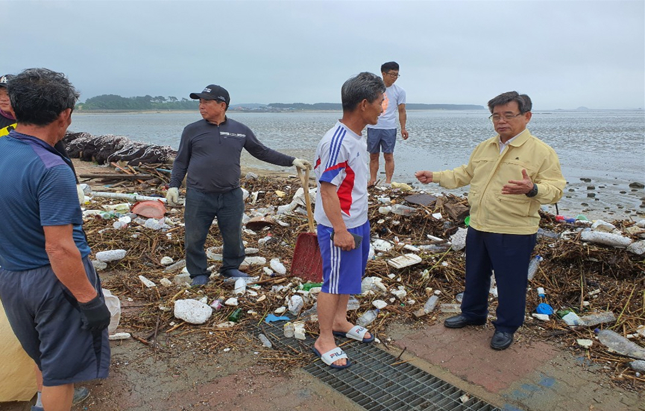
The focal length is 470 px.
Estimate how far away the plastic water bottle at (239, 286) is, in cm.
454.3
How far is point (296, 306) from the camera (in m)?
4.270
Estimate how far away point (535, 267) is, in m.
4.799
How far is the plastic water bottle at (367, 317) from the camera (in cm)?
409.0
